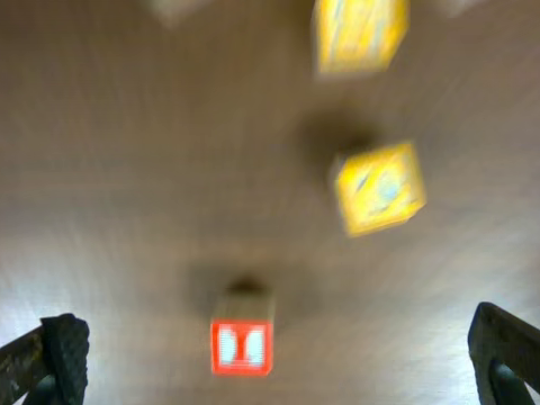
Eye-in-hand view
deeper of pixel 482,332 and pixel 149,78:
pixel 149,78
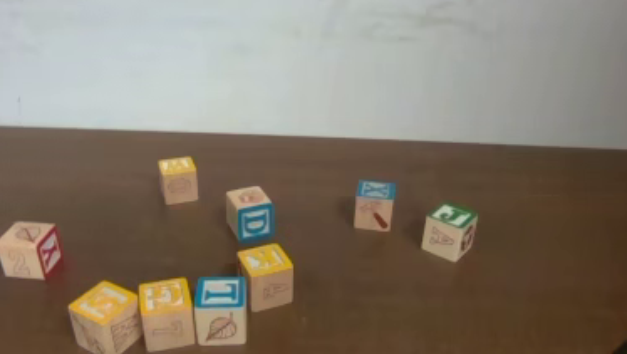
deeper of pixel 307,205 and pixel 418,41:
pixel 418,41
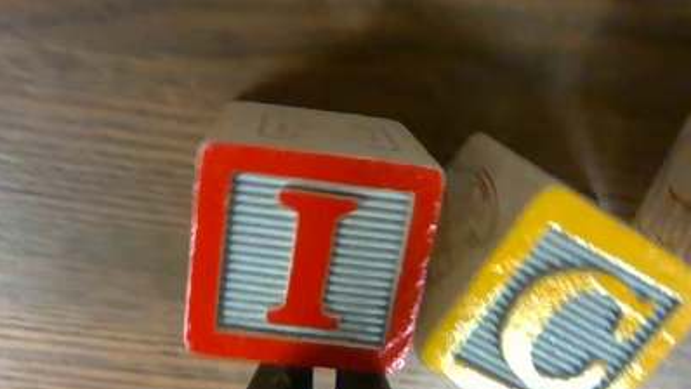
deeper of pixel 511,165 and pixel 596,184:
pixel 596,184
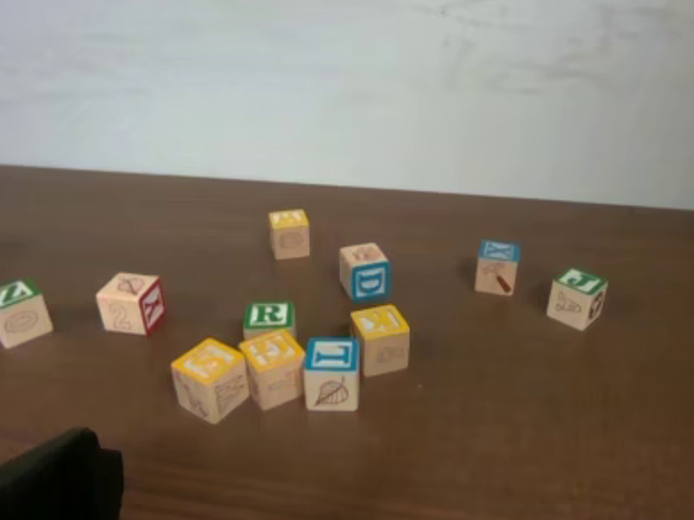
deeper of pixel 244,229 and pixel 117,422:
pixel 244,229
